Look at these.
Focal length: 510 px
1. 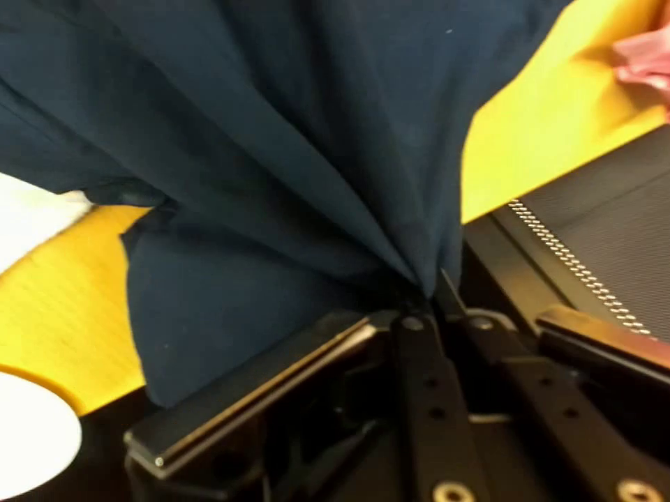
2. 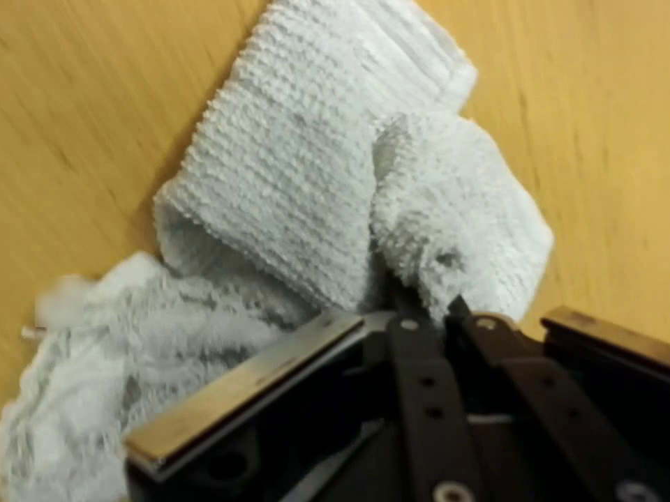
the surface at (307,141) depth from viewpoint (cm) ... 15.7
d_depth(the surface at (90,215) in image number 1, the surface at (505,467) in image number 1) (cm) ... 22.6
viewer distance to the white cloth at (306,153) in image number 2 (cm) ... 15.7
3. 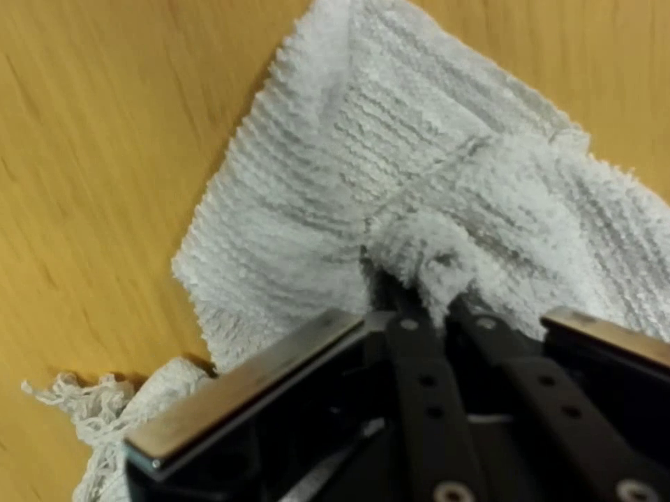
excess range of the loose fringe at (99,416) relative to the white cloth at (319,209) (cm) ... 4.5
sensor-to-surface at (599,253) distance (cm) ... 15.4
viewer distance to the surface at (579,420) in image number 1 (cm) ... 8.4
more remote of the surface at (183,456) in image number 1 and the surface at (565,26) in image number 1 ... surface at (565,26) in image number 1
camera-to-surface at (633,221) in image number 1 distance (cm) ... 42.8
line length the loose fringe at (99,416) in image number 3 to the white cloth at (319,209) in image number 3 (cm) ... 12.6
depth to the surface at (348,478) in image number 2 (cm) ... 8.0
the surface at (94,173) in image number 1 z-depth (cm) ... 25.0
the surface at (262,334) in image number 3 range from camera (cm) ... 17.0
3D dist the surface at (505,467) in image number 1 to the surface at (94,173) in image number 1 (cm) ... 23.2
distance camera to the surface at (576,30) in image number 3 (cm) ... 15.4
